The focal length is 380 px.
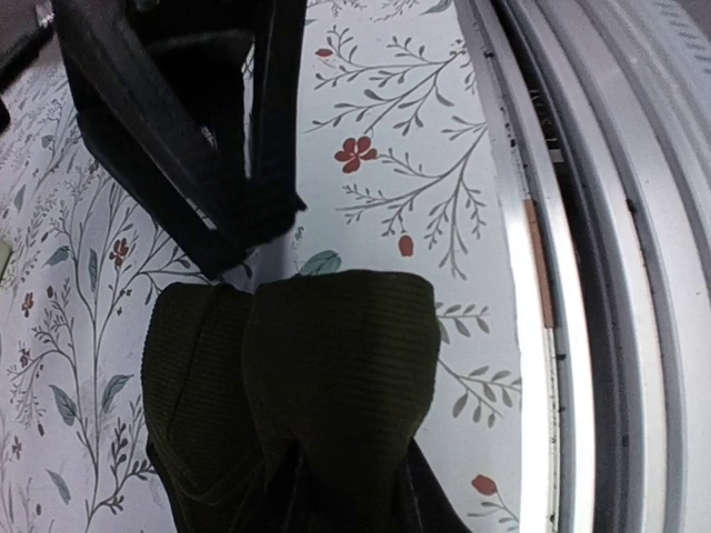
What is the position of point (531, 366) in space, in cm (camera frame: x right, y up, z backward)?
(6.0, -3.5, -11.4)

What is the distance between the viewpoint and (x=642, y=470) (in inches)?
3.48

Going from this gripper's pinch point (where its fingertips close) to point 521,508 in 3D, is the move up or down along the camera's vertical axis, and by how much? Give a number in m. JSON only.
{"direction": "down", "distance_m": 0.027}

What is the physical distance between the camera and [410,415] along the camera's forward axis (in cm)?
8.2

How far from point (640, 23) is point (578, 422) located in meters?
0.222

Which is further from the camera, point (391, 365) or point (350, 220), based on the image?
point (350, 220)

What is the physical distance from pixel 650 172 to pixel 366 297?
0.135 m

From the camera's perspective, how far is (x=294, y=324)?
9.3 cm

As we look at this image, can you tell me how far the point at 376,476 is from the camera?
0.248 feet

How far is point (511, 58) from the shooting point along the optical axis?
0.181m

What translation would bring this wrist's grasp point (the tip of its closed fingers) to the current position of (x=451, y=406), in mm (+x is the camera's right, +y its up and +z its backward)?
(31, 5, -19)

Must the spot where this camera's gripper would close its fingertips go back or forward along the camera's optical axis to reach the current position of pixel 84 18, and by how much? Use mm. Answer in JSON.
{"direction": "back", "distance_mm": 42}

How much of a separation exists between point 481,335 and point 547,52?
0.148 metres

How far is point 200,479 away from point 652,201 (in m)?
0.201

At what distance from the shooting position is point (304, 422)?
0.084 metres

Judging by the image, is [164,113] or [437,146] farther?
[437,146]

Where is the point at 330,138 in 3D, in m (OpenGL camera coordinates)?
(-0.010, 0.056, -0.164)

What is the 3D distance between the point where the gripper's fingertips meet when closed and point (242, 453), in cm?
4.5

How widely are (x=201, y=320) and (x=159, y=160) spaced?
77 mm

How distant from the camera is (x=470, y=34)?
174 mm

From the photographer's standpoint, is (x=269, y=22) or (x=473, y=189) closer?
(x=269, y=22)

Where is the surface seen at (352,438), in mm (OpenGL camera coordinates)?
(0, -39, -77)

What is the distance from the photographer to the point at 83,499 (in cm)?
12.8

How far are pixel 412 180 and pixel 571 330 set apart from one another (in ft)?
0.283

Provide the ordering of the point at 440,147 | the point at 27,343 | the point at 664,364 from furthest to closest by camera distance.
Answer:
the point at 27,343 → the point at 440,147 → the point at 664,364

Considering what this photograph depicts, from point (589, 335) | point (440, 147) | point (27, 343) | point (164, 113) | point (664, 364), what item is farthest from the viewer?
point (27, 343)

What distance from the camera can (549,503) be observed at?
10.6 centimetres
